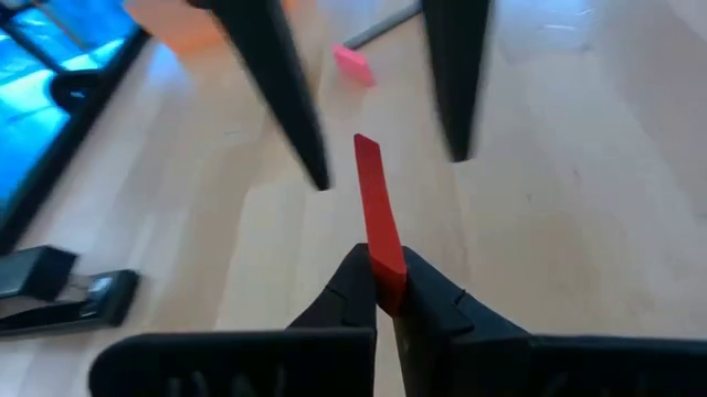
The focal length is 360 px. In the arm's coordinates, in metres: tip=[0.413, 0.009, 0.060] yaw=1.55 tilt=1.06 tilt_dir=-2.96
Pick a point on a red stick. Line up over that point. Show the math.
Red stick: pixel (376, 210)
Spot straight below the gripper: (389, 264)
Gap right in the picture ≈ 0.002 m
Gap up in the picture ≈ 0.007 m
Picture right, in the arm's axes = (cos(yaw), sin(yaw)) = (cos(1.55), sin(1.55)) = (0.021, 1.000)
Picture up, in the arm's axes = (-sin(yaw), cos(yaw)) = (-1.000, 0.021)
Move = gap right · picture right + gap up · picture up = 0.002 · (0.021, 1.000) + 0.007 · (-1.000, 0.021) = (-0.007, 0.002) m
New position = tip + move = (0.413, 0.009) + (-0.007, 0.002) = (0.406, 0.011) m
Distance to move = √((-0.007)² + 0.002²) = 0.007 m
Lined up already (within 0.02 m)? 0.007 < 0.02, so yes
